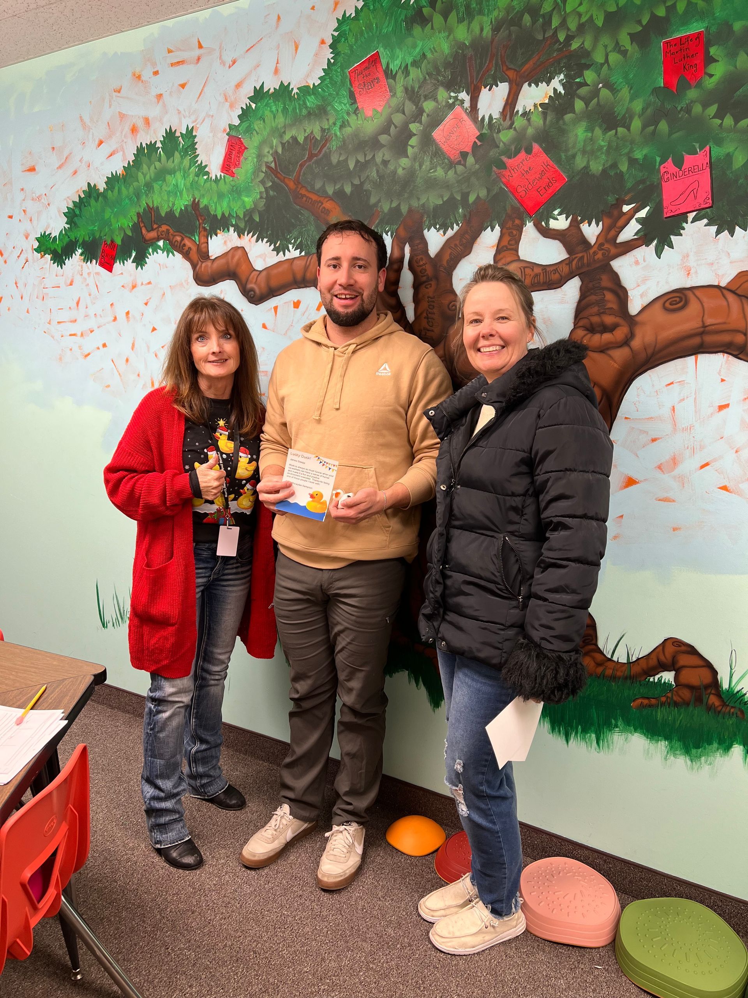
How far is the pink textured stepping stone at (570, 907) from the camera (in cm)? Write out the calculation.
Endpoints: (521, 905), (620, 905)
Real size ≈ 28.0 cm
Apparent size = 620 - 521 = 99 px
Focal length ≈ 700 px
Distance from the camera = focal length * real size / apparent size = 700 * 28.0 / 99 = 198.0 cm
